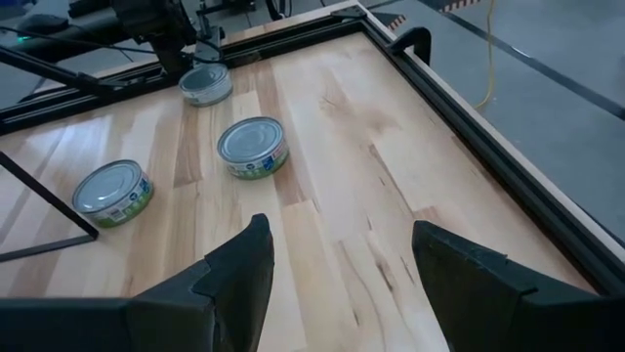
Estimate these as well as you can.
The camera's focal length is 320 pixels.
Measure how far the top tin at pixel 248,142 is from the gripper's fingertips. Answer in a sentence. Distance from the claw tips to the top tin at pixel 248,142 is estimated at 0.309 meters.
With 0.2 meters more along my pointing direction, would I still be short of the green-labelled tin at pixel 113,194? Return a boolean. True
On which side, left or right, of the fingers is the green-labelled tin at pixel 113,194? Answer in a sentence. To grasp the green-labelled tin at pixel 113,194, the jaws have to slide left.
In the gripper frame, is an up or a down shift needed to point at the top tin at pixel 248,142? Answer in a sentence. In the gripper frame, the vertical direction toward the top tin at pixel 248,142 is down.
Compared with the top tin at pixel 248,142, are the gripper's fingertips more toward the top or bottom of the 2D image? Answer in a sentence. The gripper's fingertips are closer to the bottom edge than the top tin at pixel 248,142.
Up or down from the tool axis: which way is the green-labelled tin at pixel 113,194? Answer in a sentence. In the gripper's own frame, the vertical direction toward the green-labelled tin at pixel 113,194 is down.
